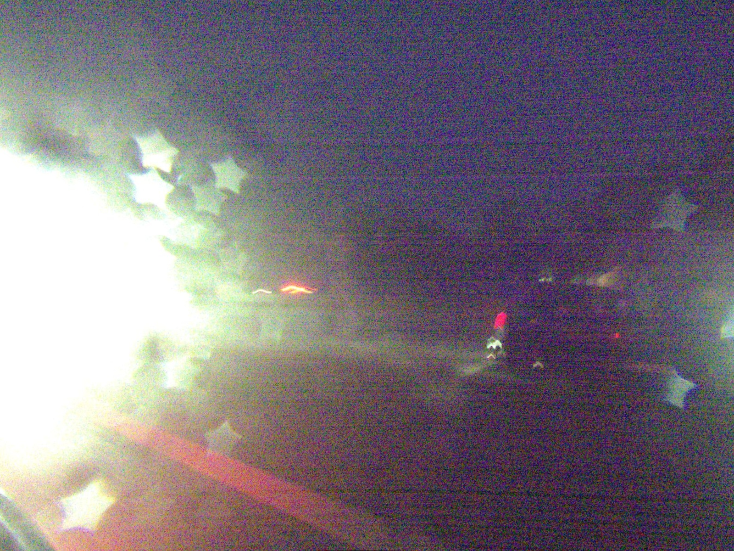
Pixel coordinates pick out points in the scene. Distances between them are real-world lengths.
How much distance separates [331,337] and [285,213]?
32.3 feet

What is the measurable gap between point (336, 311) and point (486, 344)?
13102 mm

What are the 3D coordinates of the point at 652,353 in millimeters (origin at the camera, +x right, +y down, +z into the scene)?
(3771, 1004, 6083)

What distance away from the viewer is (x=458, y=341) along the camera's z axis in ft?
23.3

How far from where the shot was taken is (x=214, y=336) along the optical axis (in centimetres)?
1180

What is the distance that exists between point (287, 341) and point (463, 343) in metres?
5.09

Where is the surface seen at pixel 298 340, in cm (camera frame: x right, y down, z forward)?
(-165, 154, 1106)

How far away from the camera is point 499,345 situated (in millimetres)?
6754

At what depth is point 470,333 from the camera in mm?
7086

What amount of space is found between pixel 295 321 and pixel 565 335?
459 inches

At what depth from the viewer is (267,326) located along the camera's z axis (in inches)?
581

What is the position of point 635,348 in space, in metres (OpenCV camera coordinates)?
(3.52, 0.93, 6.04)

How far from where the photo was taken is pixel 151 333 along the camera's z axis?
13458 mm

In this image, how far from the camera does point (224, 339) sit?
11.8 m

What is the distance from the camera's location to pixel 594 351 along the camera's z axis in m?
5.94

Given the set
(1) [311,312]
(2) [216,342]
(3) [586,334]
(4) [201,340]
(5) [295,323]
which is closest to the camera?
(3) [586,334]

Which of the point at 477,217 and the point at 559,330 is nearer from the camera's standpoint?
the point at 559,330

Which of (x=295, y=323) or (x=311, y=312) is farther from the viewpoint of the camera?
(x=311, y=312)

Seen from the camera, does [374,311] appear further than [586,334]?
Yes

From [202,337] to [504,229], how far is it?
54.1 m

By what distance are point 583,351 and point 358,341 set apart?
5.51 metres

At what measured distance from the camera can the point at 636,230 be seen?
152 ft

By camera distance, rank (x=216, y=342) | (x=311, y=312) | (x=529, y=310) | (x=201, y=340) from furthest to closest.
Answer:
1. (x=311, y=312)
2. (x=201, y=340)
3. (x=216, y=342)
4. (x=529, y=310)
